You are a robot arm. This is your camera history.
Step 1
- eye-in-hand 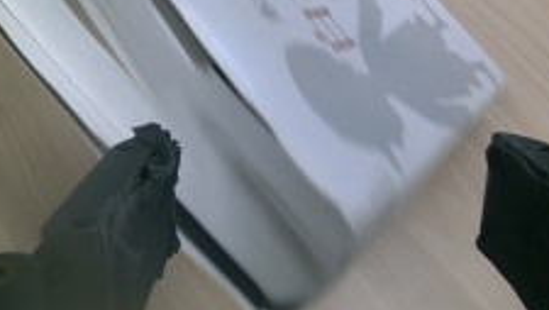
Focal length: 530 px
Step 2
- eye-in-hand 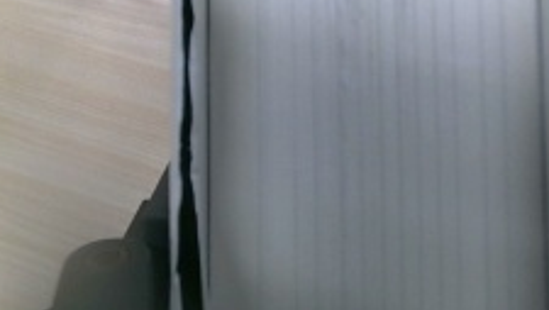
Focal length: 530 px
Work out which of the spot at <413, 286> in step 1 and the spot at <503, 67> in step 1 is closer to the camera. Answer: The spot at <413, 286> in step 1, I think.
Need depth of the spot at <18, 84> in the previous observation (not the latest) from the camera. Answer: The camera is 286 millimetres from the spot at <18, 84> in the previous observation (not the latest).
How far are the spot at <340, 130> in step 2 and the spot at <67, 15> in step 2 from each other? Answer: 265 millimetres or so.
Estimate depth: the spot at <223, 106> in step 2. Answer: It's roughly 67 millimetres from the lens.
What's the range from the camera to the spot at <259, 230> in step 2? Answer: Looks like 68 millimetres.
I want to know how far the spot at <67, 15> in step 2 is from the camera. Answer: Approximately 290 millimetres.
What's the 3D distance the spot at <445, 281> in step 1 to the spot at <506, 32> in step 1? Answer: ~166 millimetres
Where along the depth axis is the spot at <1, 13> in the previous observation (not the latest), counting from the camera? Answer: The depth is 166 millimetres.
